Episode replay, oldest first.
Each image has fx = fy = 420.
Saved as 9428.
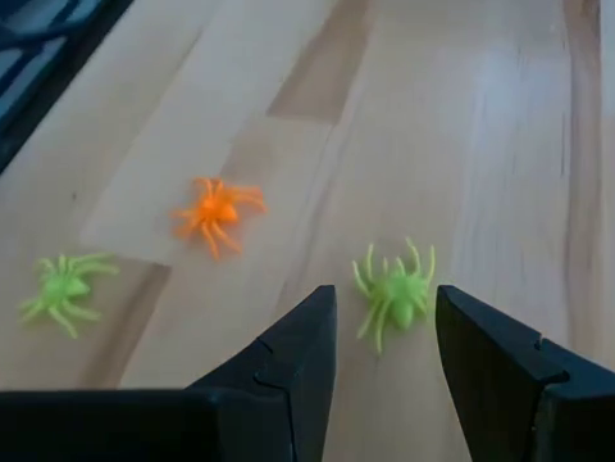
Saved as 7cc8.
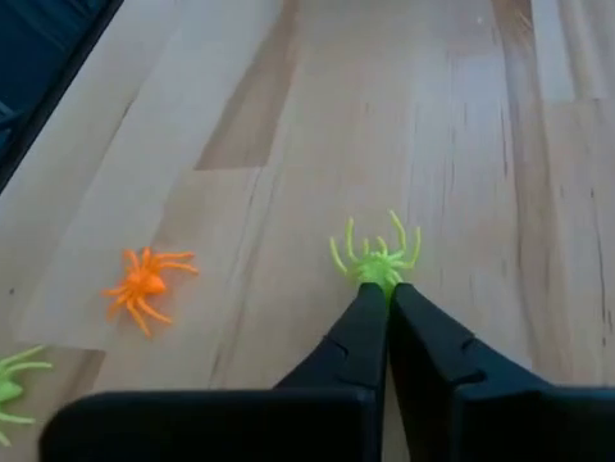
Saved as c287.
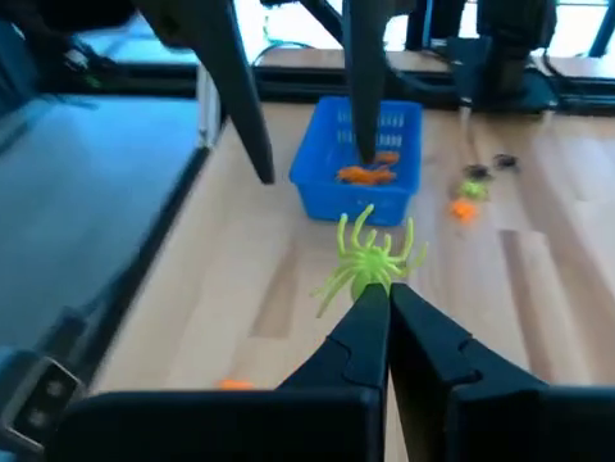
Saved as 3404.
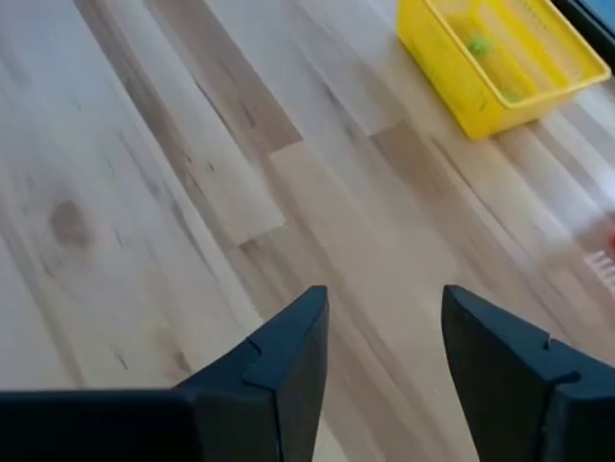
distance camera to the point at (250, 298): 24.5 cm.
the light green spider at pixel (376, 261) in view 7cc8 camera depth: 10.8 cm.
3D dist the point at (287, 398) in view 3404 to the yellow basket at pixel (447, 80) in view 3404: 30.6 cm.
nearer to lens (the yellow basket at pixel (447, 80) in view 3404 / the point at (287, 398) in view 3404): The point at (287, 398) in view 3404.
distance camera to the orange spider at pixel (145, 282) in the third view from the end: 13.3 cm.
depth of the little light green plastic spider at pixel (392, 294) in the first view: 12.3 cm.
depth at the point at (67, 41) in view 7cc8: 24.0 cm.
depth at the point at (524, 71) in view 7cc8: 11.7 cm.
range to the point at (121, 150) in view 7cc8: 17.3 cm.
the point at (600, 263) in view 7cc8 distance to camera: 8.6 cm.
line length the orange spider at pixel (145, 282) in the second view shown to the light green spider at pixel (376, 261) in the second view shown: 7.2 cm.
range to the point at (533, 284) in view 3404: 27.0 cm.
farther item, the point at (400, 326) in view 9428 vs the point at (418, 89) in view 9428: The point at (418, 89) in view 9428.
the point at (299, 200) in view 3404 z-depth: 27.6 cm.
